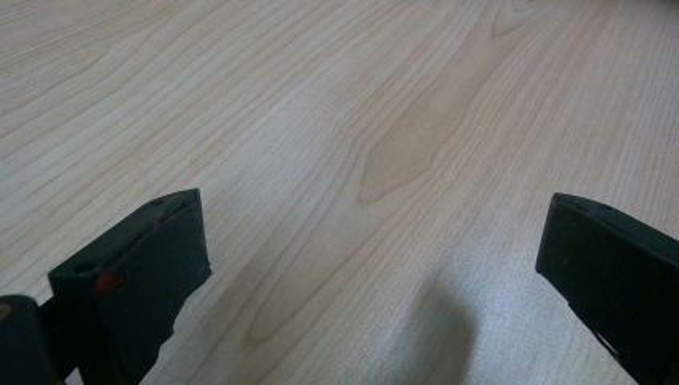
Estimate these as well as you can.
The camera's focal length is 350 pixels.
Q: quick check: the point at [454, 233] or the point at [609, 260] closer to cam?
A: the point at [609, 260]
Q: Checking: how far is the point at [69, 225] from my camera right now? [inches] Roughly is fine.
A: 4 inches
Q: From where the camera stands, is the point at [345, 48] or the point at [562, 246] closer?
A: the point at [562, 246]
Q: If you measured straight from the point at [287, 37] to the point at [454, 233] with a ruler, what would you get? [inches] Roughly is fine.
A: 5 inches
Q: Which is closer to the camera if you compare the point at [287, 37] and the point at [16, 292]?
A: the point at [16, 292]
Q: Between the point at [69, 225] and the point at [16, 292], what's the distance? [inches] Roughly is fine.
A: 1 inch
